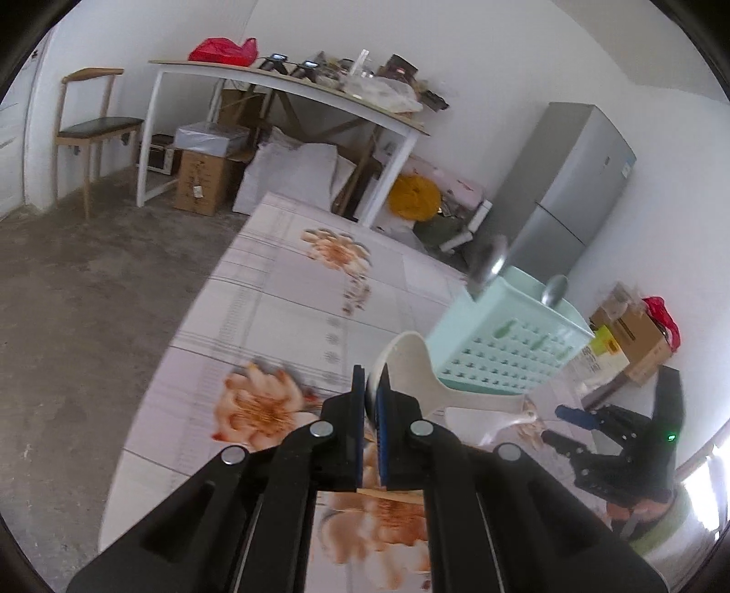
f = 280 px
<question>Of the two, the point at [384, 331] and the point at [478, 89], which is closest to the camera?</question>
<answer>the point at [384, 331]</answer>
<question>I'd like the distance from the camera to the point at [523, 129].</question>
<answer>1587 mm</answer>
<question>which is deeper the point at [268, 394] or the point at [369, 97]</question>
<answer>the point at [369, 97]</answer>
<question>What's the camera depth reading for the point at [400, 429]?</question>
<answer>79 mm</answer>
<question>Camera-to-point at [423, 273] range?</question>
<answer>479 mm</answer>
